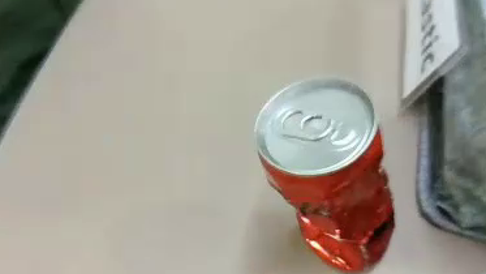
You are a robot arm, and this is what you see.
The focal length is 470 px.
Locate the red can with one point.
(330, 178)

